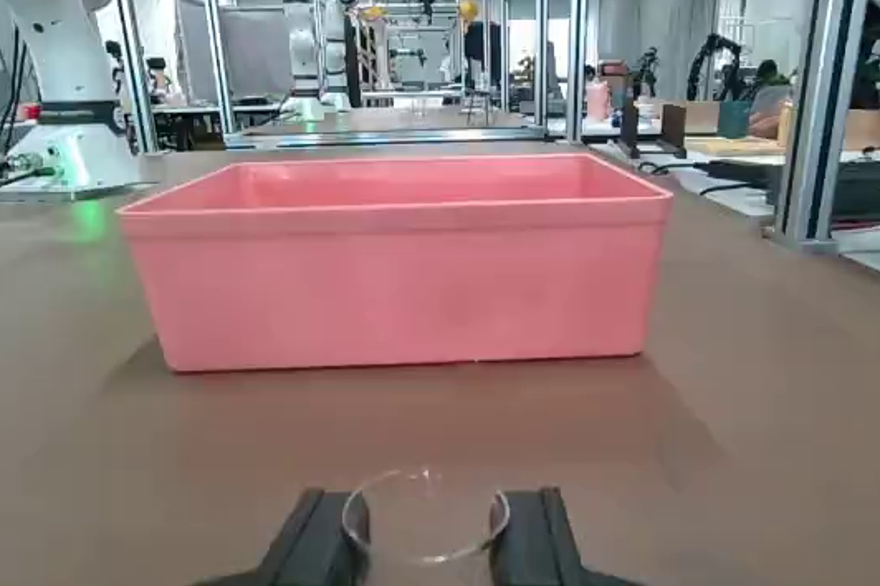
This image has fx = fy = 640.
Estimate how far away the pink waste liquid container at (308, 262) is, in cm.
37.0
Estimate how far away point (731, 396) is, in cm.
35.3
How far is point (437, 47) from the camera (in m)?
5.291
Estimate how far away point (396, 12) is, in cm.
542.3
